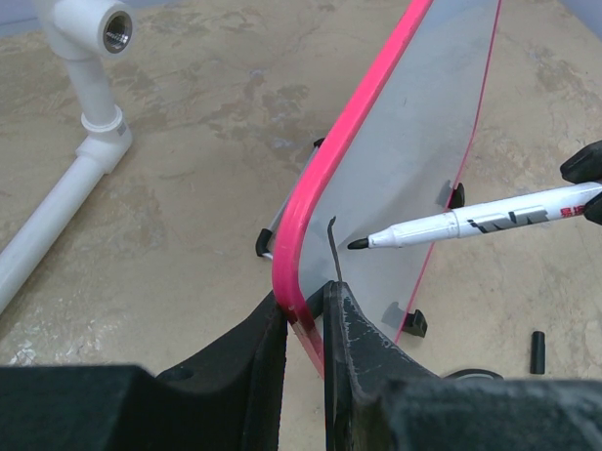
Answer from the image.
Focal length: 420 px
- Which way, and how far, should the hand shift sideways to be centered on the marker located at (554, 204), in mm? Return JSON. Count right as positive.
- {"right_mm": 77}
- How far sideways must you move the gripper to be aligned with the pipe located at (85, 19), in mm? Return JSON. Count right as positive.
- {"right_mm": -146}
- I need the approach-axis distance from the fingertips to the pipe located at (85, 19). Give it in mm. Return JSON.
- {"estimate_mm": 185}
